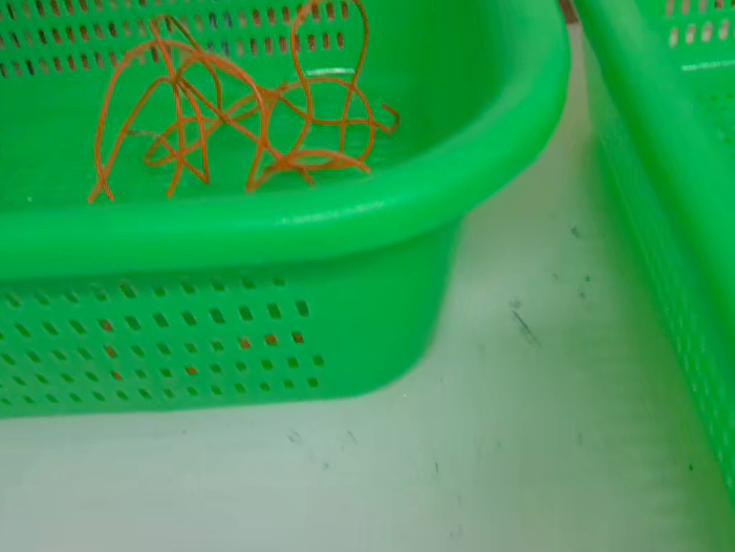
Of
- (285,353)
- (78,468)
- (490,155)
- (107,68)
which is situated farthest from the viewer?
(107,68)

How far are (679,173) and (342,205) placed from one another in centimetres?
6.2

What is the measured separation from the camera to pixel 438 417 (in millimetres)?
208

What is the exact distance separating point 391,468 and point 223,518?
0.05 metres

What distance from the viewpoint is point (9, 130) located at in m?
0.37

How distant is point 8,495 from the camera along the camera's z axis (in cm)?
21.3

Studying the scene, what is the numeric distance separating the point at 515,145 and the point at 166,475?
0.450ft

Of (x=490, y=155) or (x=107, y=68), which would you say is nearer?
(x=490, y=155)

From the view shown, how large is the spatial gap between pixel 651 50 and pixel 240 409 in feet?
0.48

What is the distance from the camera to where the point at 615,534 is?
17.5cm

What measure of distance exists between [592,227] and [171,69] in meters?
0.22

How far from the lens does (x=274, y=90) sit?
0.36 metres

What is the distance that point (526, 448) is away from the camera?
0.20 meters

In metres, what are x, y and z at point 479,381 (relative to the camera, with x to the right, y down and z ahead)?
(0.035, 0.031, 0.215)

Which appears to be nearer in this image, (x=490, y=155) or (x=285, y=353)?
(x=490, y=155)

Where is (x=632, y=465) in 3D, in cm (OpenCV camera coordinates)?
(7.4, 5.0, 18.9)

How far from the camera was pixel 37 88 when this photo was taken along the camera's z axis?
381 mm

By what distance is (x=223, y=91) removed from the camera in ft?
1.19

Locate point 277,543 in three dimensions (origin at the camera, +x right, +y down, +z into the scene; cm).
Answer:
(-2.5, 7.0, 18.8)

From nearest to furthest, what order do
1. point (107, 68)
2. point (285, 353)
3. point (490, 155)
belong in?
point (490, 155), point (285, 353), point (107, 68)

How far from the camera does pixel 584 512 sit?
18.0cm

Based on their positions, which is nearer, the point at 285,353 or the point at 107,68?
the point at 285,353

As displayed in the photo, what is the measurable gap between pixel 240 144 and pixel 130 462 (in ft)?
0.54
